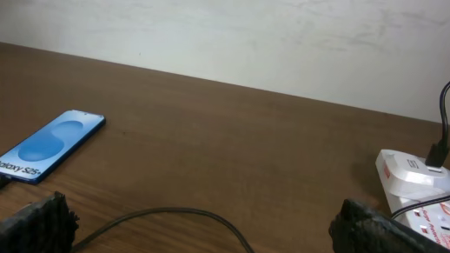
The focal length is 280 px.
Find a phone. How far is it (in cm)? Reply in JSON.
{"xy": [33, 158], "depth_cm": 36.0}
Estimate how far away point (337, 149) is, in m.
0.443
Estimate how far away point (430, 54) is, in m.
0.503
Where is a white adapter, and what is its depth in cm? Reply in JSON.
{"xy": [415, 183], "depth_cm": 31.0}
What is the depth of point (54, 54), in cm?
73.8
